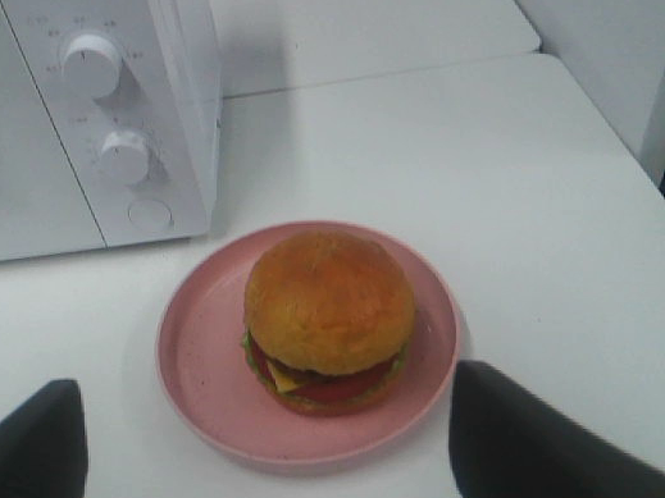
Q: For this image, determine the depth of the dials.
A) 9.9in
B) 16.3in
A: B)
Q: Width of one of the dials please.
A) 2.6in
B) 1.5in
A: B)
Q: What's the depth to the burger?
A) 24.6in
B) 14.1in
C) 43.0in
D) 75.3in
A: B)
